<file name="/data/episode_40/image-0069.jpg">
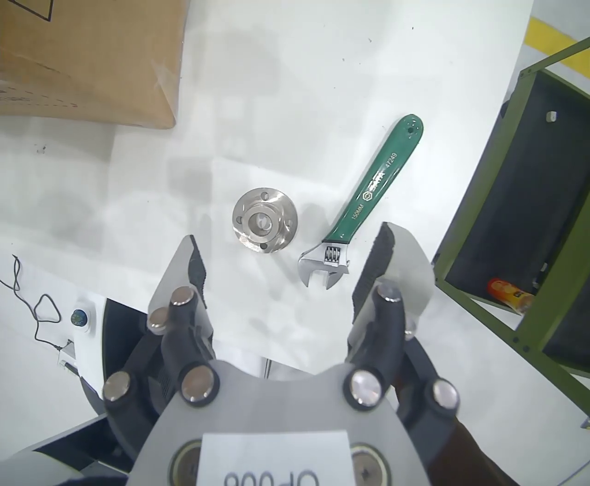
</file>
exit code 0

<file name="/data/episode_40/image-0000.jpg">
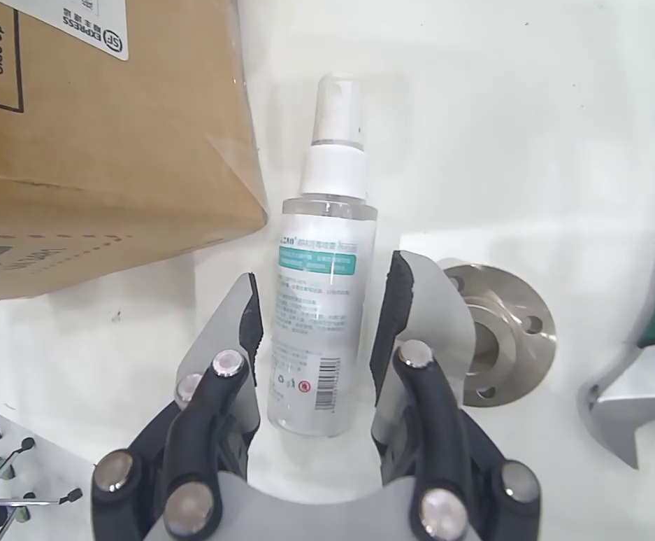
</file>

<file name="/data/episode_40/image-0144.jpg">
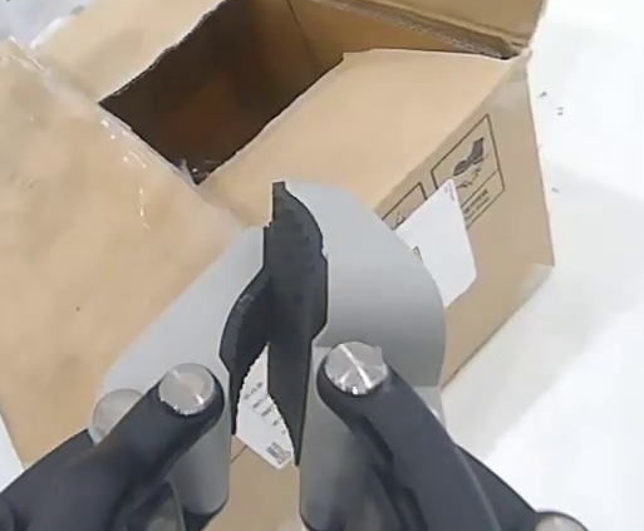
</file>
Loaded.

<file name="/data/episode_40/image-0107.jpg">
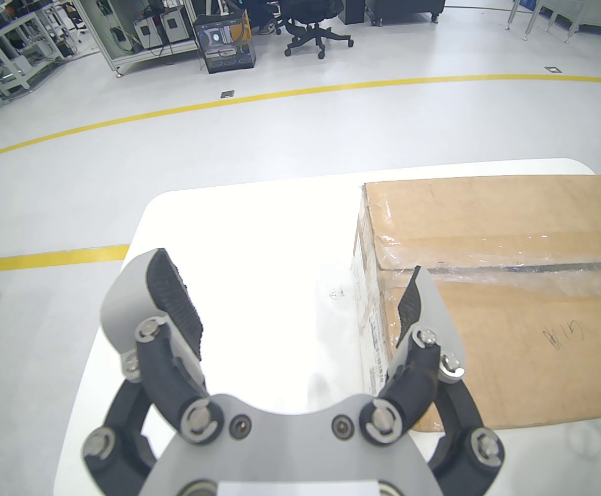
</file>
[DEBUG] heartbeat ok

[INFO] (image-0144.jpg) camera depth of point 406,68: 25.9 centimeters.
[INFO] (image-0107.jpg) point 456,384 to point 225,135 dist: 194.6 centimeters.
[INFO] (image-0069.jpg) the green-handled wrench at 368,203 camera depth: 17.0 centimeters.
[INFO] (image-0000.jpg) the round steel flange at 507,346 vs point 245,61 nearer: The round steel flange at 507,346.
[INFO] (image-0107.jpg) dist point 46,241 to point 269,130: 160.6 centimeters.
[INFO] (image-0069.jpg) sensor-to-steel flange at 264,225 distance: 18.1 centimeters.
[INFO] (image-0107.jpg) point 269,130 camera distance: 171.0 centimeters.
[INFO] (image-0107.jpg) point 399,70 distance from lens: 201.7 centimeters.
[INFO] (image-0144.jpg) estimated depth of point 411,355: 10.0 centimeters.
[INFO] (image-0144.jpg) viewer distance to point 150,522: 7.9 centimeters.
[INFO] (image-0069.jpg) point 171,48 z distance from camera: 15.8 centimeters.
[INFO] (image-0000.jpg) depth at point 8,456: 182.7 centimeters.
